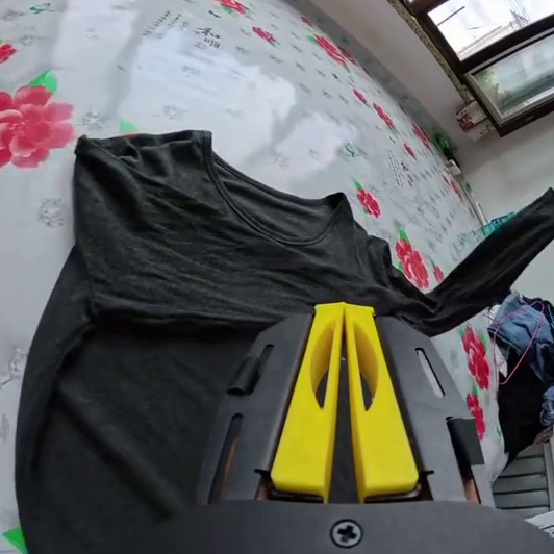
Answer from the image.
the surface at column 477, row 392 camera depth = 553mm
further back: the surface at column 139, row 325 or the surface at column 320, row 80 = The surface at column 320, row 80
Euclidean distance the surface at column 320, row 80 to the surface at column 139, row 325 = 753mm
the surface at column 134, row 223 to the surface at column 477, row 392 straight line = 748mm
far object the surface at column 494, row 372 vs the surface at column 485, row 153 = The surface at column 485, row 153
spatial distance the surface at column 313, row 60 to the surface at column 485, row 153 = 1362mm
